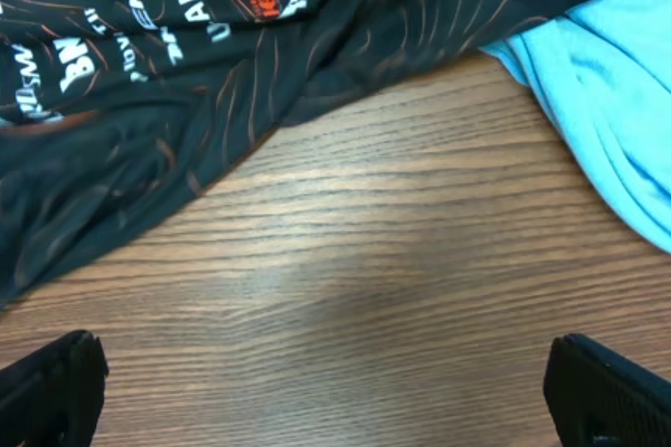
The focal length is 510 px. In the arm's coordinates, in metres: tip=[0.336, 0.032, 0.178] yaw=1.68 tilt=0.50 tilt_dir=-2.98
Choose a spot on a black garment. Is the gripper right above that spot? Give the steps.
Black garment: at (179, 22)
Going straight down, the gripper lands at: (334, 262)
Offset right in the image ≈ -0.089 m
Offset up in the image ≈ 0.134 m
Image right, in the arm's axes = (cos(yaw), sin(yaw)) = (cos(1.68), sin(1.68)) = (-0.109, 0.994)
Image up, in the arm's axes = (-sin(yaw), cos(yaw)) = (-0.994, -0.109)
Move = offset right × image right + offset up × image up = -0.089 × (-0.109, 0.994) + 0.134 × (-0.994, -0.109) = (-0.123, -0.103) m
New position = tip + move = (0.336, 0.032) + (-0.123, -0.103) = (0.213, -0.071) m
Distance to move = √((-0.123)² + (-0.103)²) = 0.160 m
Lined up (within 0.02 m)? 0.160 ≥ 0.02, so no
